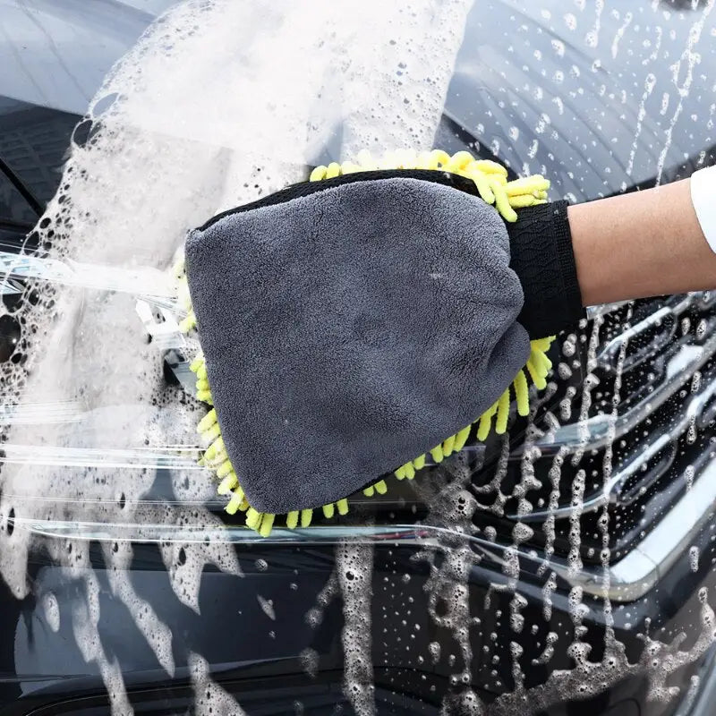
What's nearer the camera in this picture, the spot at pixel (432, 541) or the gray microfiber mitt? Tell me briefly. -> The gray microfiber mitt, by the look of it.
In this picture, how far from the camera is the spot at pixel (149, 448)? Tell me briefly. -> Maybe 28.6 in.
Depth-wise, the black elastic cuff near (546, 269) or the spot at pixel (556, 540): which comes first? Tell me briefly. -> Looks like the black elastic cuff near (546, 269).
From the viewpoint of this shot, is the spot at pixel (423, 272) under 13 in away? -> nope
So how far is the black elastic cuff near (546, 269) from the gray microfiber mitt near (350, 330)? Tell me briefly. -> ~4.5 in
